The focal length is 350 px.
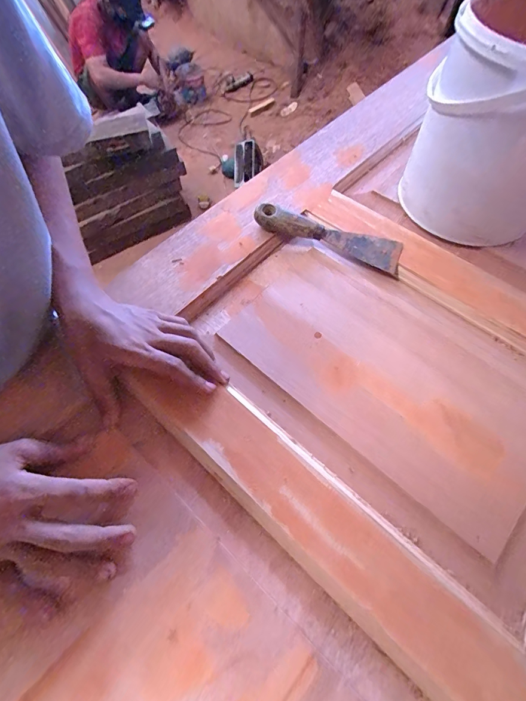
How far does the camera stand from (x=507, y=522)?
29.3 cm

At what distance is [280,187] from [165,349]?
30.7 cm

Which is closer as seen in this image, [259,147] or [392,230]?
[392,230]

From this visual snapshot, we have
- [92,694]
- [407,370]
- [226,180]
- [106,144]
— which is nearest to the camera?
[92,694]

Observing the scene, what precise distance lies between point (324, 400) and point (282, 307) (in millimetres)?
120

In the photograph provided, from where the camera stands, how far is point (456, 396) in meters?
0.349

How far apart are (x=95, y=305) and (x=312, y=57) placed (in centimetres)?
261.6

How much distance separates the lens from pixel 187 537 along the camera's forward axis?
29.0cm

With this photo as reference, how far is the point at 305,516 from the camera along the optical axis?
0.288 metres

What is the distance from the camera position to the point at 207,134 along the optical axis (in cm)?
234.2

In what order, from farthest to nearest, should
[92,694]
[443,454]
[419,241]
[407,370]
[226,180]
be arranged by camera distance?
[226,180] → [419,241] → [407,370] → [443,454] → [92,694]

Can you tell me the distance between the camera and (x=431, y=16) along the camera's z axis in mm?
1859

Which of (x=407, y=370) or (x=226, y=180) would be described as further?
(x=226, y=180)

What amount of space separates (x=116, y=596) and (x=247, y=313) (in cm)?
28.3

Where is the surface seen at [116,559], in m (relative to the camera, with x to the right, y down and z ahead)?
(-0.116, 0.166, 0.275)

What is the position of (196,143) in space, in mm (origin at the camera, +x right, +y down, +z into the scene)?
(-447, -1395, 2330)

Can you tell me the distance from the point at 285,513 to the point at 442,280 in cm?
31.5

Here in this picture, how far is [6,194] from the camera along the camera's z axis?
0.261m

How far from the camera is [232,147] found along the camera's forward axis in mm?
2109

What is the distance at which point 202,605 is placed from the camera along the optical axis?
266 mm

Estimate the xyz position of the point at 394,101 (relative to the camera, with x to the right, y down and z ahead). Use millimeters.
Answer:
(223, -425, 590)

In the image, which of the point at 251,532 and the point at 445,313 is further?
the point at 445,313

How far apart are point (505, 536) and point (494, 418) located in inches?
4.18
